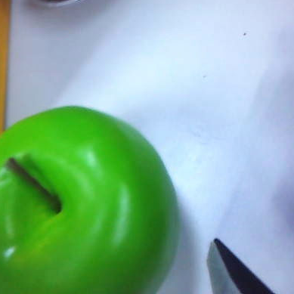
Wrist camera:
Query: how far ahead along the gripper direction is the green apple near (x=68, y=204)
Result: 0.6 in.
